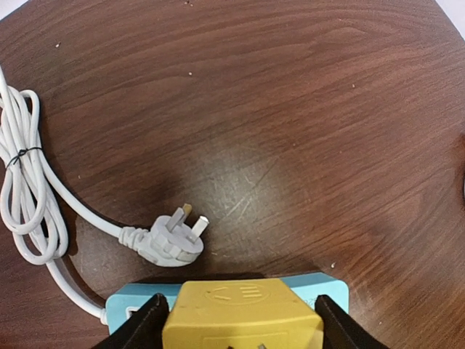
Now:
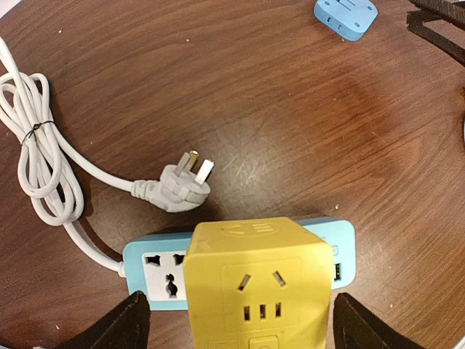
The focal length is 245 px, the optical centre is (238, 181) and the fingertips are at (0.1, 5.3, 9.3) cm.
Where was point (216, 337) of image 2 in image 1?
out of view
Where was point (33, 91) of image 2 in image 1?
[22, 110]
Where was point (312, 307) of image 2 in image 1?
out of view
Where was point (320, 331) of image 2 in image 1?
out of view
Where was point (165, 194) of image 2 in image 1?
[155, 248]
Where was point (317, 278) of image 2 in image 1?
out of view
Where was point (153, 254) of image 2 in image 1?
[137, 309]
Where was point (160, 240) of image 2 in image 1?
[145, 294]
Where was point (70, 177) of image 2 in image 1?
[54, 212]
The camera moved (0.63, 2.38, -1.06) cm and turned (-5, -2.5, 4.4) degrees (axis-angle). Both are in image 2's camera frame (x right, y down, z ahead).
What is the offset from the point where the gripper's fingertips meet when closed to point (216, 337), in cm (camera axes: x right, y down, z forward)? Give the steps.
Match in image 1: out of view, so can't triangulate
Estimated depth: about 8.5 cm
Right of the camera: about -0.9 cm
Down from the camera: about 6.3 cm
From the fingertips = (right, down, depth) - fingertips = (-0.9, 6.3, 8.5) - (0.1, 5.3, 9.3) = (-1.0, 1.0, -0.8) cm
Between the fingers? yes
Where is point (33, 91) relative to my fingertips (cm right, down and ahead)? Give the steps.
Match in image 1: (22, 110)
Lens distortion: too large to triangulate
Estimated depth: about 16.3 cm
Right of the camera: about -19.3 cm
Down from the camera: about -8.5 cm
From the fingertips = (right, down, depth) - fingertips = (-19.3, -8.5, 16.3) - (0.1, 5.3, 9.3) = (-19.4, -13.8, 7.0) cm
Between the fingers? no
